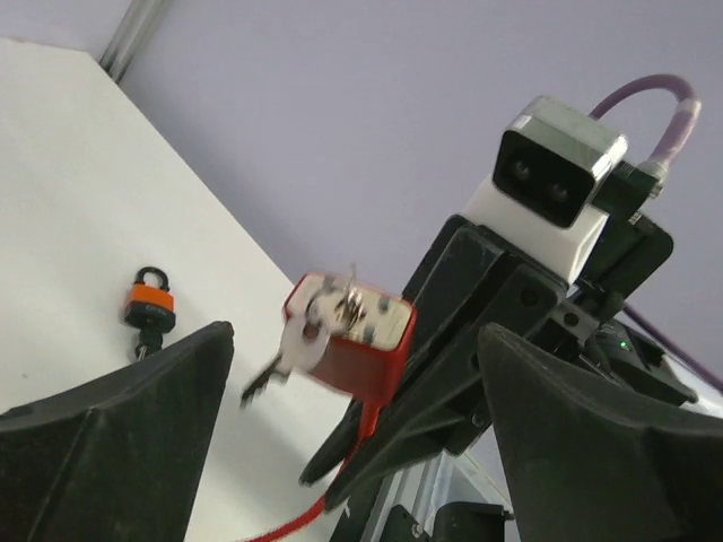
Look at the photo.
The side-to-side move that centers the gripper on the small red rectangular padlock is 0.4cm to the right.
